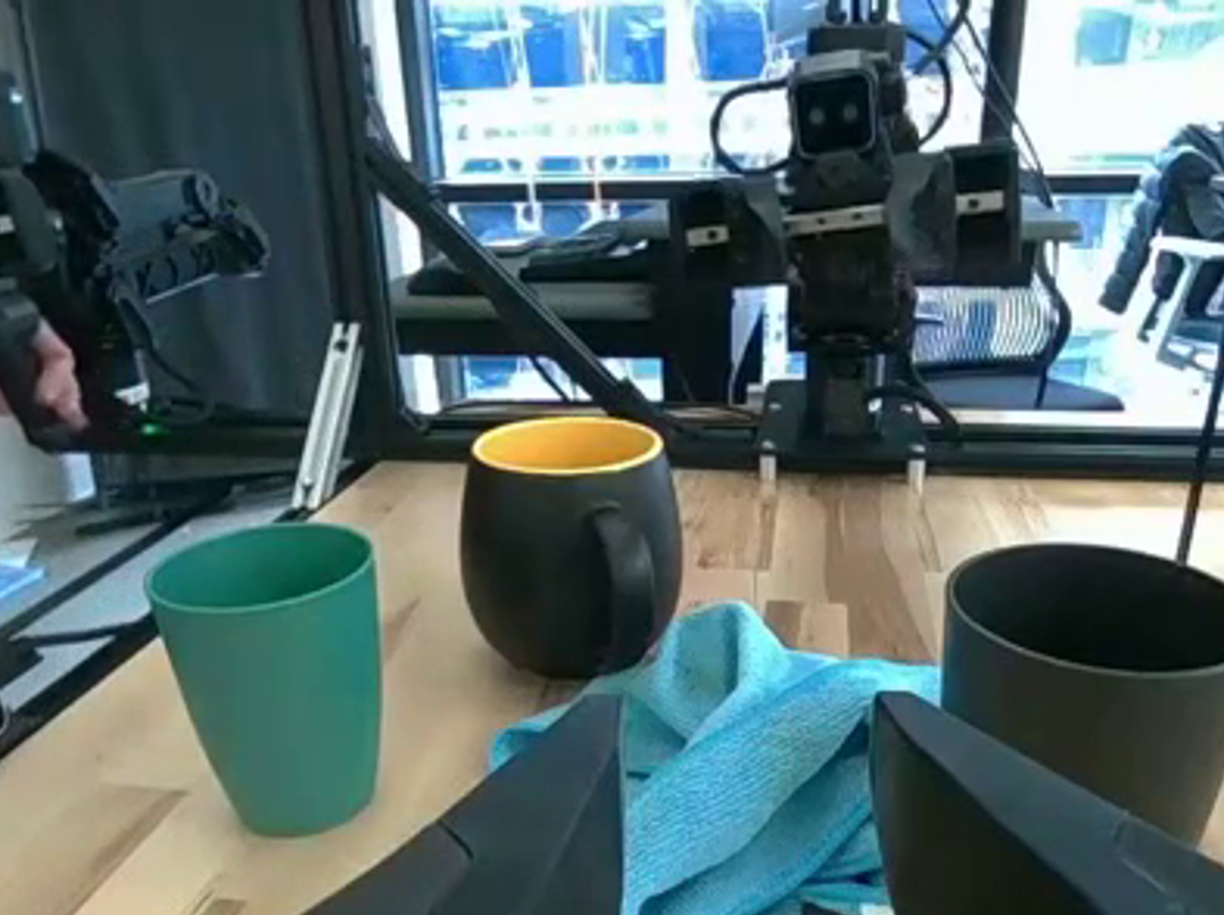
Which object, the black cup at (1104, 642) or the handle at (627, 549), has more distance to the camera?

The handle.

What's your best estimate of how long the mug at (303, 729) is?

11.7 centimetres.

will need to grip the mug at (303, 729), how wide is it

6.7 centimetres.

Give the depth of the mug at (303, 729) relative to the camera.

35.4 centimetres.

